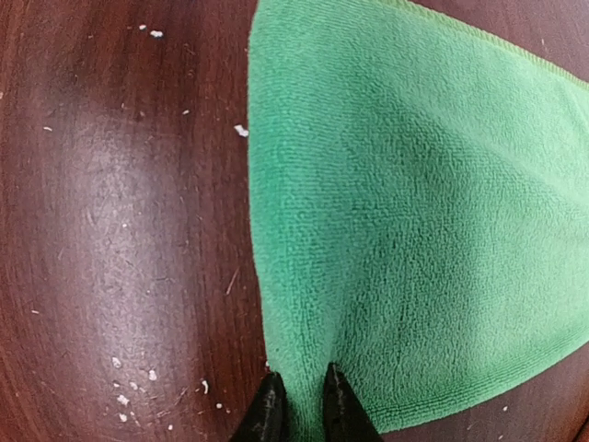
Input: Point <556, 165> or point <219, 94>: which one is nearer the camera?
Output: Point <219, 94>
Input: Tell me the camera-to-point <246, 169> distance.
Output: Around 96 millimetres
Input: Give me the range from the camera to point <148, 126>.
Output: Around 90 millimetres
